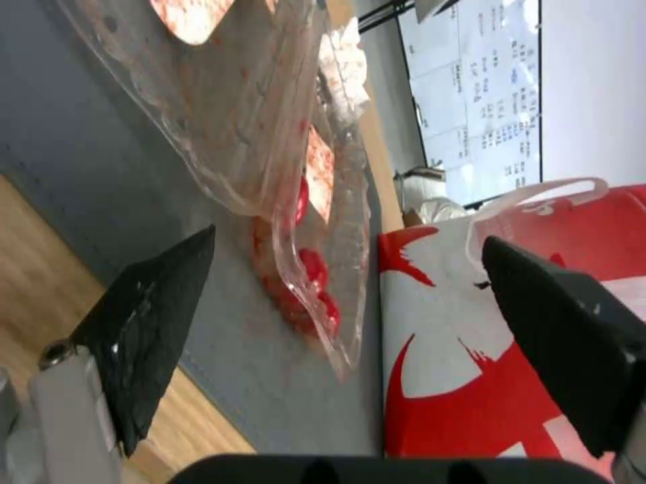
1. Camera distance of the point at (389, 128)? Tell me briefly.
The distance from the camera to the point at (389, 128) is 303.8 cm.
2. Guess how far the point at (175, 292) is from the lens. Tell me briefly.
The distance from the camera to the point at (175, 292) is 9.2 cm.
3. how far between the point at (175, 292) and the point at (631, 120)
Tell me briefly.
Going straight from the point at (175, 292) to the point at (631, 120) covers 328.3 cm.
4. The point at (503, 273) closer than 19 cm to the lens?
Yep.
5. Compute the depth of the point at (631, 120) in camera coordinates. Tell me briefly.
In this image, the depth of the point at (631, 120) is roughly 234.2 cm.
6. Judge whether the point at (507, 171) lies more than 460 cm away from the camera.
Nope.
